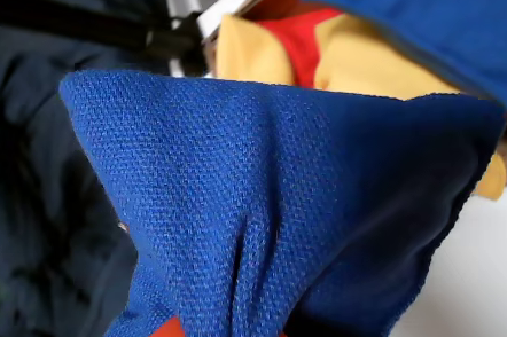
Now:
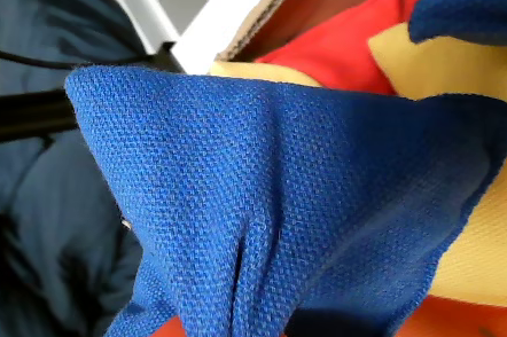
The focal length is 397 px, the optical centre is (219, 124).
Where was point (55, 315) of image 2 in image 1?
[46, 214]
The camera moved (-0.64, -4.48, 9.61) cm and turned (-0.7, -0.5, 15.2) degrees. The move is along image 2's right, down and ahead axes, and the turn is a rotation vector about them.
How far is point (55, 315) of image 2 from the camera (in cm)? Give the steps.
Same point in image 1: (46, 214)
Lens distortion: small
Without the rotation = (46, 214) rotated by (0.7, 0.5, -15.2) degrees = (79, 250)
Parallax in y = 250 − 315 = -65 px
Pixels from centre = 250 − 124 = 126 px
Depth = (focal length × move down − pixels from centre × move ahead) / parallax = (397 × (-4.48) − 126 × 9.61) / (-65) = (-1778.56 − 1210.86) / (-65) = -2989.42 / (-65) = 46.0 cm
